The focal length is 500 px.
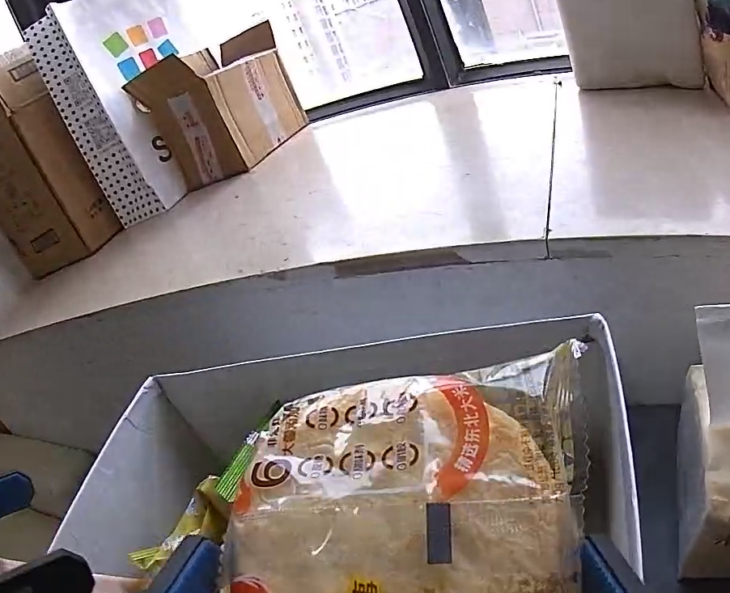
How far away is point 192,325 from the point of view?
42.6cm

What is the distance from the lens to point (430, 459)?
0.362 feet

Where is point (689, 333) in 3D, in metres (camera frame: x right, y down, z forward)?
(0.198, 0.013, 0.260)

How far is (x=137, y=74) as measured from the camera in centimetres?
68.7

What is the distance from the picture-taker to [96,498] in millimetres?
253

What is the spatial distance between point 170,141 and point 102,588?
66.0 cm

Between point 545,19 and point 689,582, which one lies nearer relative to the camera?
point 689,582

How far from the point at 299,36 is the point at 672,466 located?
86.4 centimetres

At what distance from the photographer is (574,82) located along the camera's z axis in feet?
1.894

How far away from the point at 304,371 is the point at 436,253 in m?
0.107

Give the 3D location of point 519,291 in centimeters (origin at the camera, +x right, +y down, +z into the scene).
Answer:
(9.4, -0.5, 29.5)

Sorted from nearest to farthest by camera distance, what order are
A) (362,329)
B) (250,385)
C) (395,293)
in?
1. (250,385)
2. (395,293)
3. (362,329)

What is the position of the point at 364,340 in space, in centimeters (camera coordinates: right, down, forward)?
(0.0, 3.2, 36.2)

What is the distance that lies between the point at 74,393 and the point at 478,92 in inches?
27.88

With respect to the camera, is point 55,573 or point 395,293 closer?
point 55,573

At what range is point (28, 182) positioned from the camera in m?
0.655

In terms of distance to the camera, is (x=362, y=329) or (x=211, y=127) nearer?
(x=362, y=329)

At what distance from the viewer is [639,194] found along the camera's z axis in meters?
0.285

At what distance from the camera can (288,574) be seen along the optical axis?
10.2cm

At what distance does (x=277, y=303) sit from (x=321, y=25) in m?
0.647

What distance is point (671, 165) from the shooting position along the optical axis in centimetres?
30.8

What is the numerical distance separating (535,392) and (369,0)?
2.674 feet

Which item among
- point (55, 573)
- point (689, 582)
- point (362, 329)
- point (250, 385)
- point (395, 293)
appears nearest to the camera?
point (55, 573)
